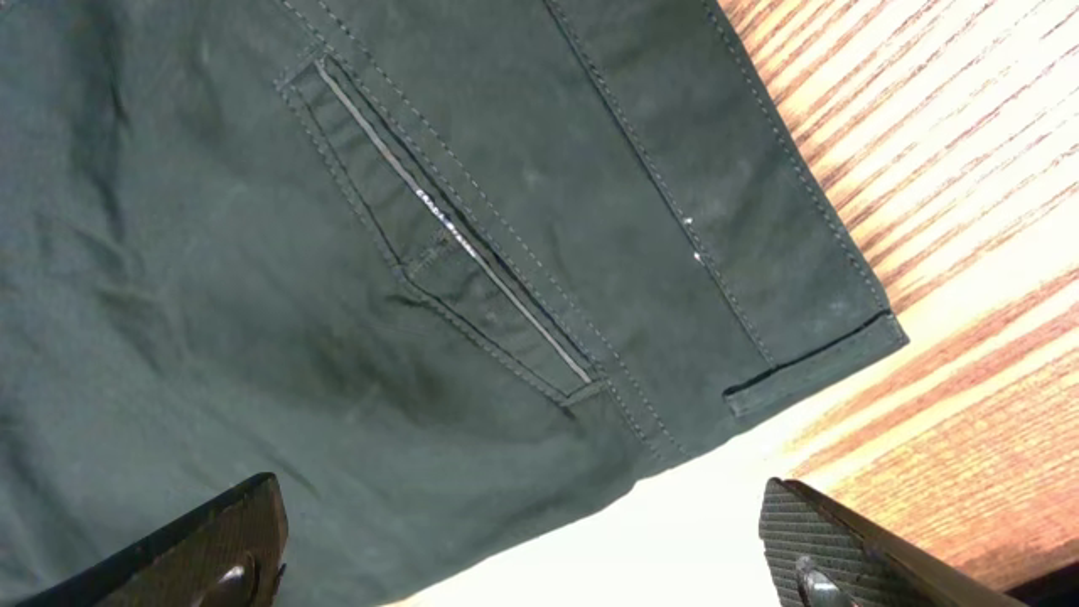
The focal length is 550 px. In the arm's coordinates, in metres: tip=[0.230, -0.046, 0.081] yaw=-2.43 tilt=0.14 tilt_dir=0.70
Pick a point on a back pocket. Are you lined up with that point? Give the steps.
Back pocket: at (456, 253)
Spot straight below the gripper: (576, 295)
Offset right in the picture ~ -0.040 m
Offset up in the picture ~ 0.012 m
Picture right, in the arm's axes = (cos(yaw), sin(yaw)) = (cos(-2.43), sin(-2.43)) = (-0.757, -0.653)
Picture up, in the arm's axes = (-sin(yaw), cos(yaw)) = (0.653, -0.757)
Move = offset right * picture right + offset up * picture up = -0.040 * (-0.757, -0.653) + 0.012 * (0.653, -0.757) = (0.038, 0.017) m
New position = tip + move = (0.230, -0.046) + (0.038, 0.017) = (0.268, -0.029) m
Distance to move = sqrt(0.038**2 + 0.017**2) = 0.042 m
Lined up (within 0.02 m)? 0.042 >= 0.02, so no
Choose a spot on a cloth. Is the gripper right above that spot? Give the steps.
Cloth: at (338, 201)
Spot straight below the gripper: (576, 295)
Offset right in the picture ~ -0.079 m
Offset up in the picture ~ 0.027 m
Picture right, in the arm's axes = (cos(yaw), sin(yaw)) = (cos(-2.43), sin(-2.43)) = (-0.757, -0.653)
Picture up, in the arm's axes = (-sin(yaw), cos(yaw)) = (0.653, -0.757)
Move = offset right * picture right + offset up * picture up = -0.079 * (-0.757, -0.653) + 0.027 * (0.653, -0.757) = (0.077, 0.031) m
New position = tip + move = (0.230, -0.046) + (0.077, 0.031) = (0.307, -0.015) m
Distance to move = sqrt(0.077**2 + 0.031**2) = 0.083 m
Lined up (within 0.02 m)? 0.083 >= 0.02, so no
